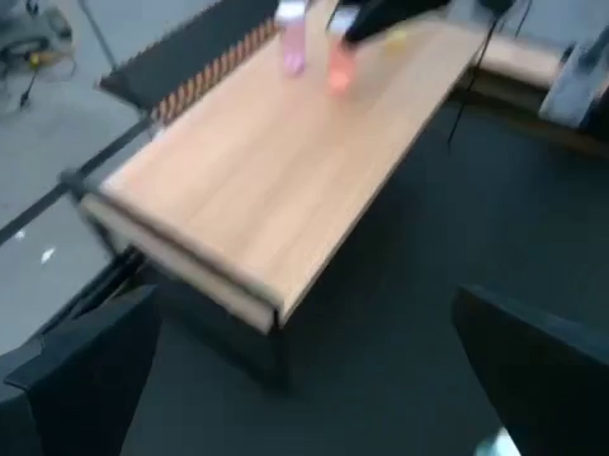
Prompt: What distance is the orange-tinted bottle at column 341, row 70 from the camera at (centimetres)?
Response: 36.1 centimetres

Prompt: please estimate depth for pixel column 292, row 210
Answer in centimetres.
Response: 31.8 centimetres

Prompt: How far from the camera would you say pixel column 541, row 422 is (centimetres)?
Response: 8.0 centimetres

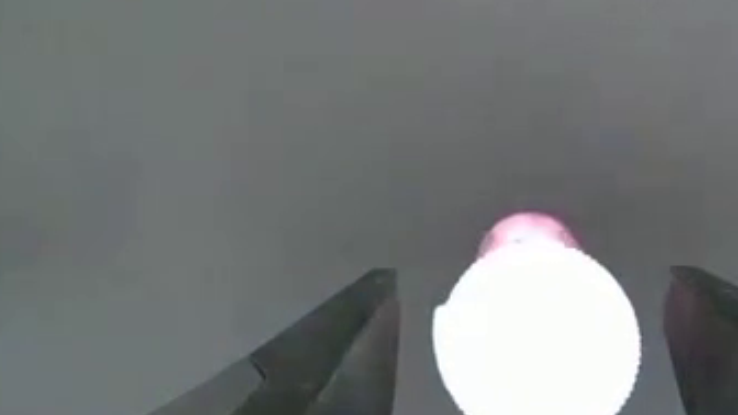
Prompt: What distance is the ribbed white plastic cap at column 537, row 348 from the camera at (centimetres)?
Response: 9.3 centimetres

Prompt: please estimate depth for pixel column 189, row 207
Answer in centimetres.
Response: 16.7 centimetres

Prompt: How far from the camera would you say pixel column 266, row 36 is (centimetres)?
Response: 15.9 centimetres

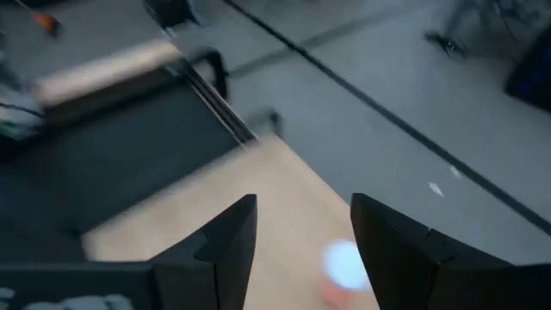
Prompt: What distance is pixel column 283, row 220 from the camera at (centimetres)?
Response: 23.9 centimetres

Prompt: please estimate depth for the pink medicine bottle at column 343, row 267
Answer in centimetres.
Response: 15.7 centimetres

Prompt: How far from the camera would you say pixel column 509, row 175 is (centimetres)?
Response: 146.7 centimetres

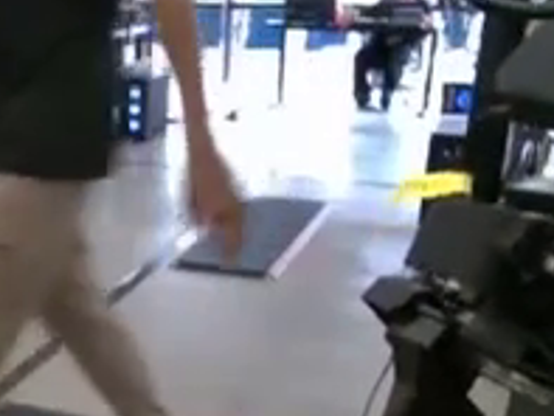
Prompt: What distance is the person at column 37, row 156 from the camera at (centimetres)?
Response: 138.1 centimetres

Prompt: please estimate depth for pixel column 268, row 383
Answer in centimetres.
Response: 298.2 centimetres

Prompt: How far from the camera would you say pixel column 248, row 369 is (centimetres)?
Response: 309.1 centimetres

